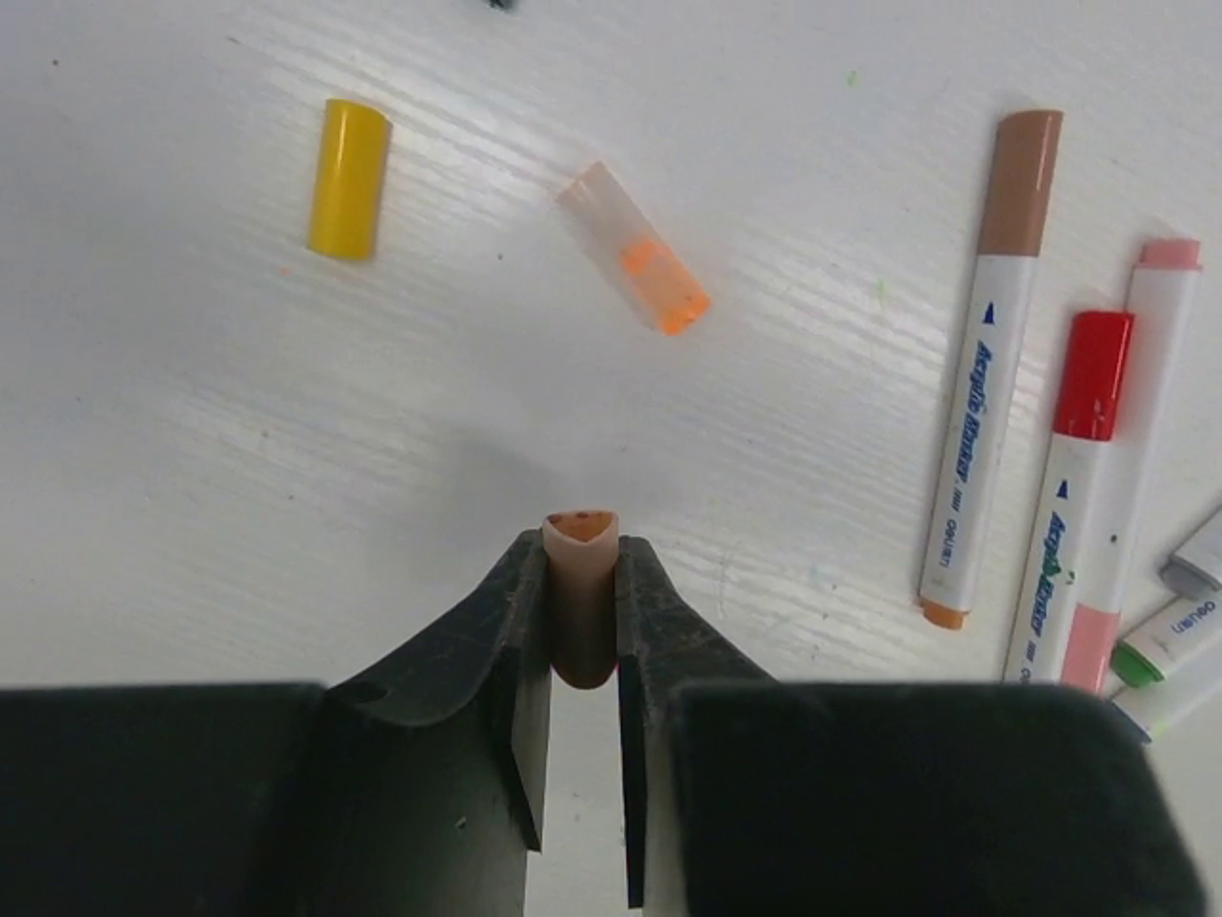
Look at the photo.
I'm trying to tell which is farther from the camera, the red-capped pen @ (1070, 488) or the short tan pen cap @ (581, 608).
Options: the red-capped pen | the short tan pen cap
the red-capped pen
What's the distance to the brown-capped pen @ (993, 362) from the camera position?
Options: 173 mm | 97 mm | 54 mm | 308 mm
173 mm
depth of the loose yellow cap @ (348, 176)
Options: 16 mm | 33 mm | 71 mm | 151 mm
151 mm
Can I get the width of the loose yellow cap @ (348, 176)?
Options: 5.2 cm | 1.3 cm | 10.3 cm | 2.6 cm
1.3 cm
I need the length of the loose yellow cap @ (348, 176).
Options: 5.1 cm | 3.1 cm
3.1 cm
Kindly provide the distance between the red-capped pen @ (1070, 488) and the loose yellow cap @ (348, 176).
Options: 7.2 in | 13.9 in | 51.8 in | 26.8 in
7.2 in
